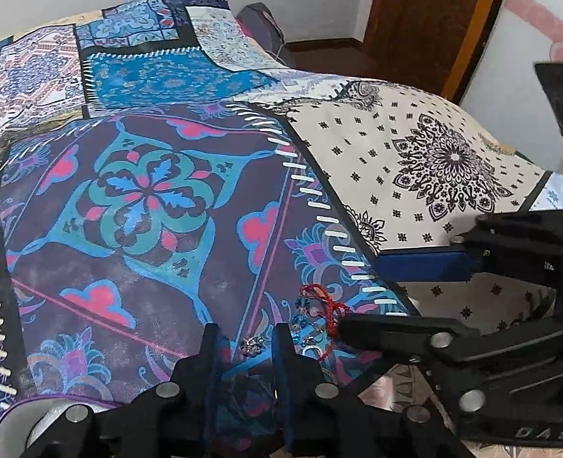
The spot at pixel <314, 177> or the spot at pixel <190, 316>: which one is farther away from the camera? Tell me briefly.
Farther: the spot at pixel <314, 177>
Which is further off, the bedspread at <150, 197> or the spot at pixel <264, 376>? Tell me briefly.
Probably the bedspread at <150, 197>.
Please report the distance between the lens and the spot at pixel <247, 121>. Roughly is fine. Tell me briefly.
Looks like 20 centimeters.
Depth check: is the spot at pixel <200, 236> in front of the spot at pixel <352, 36> from the camera's point of view? True or false?
True.
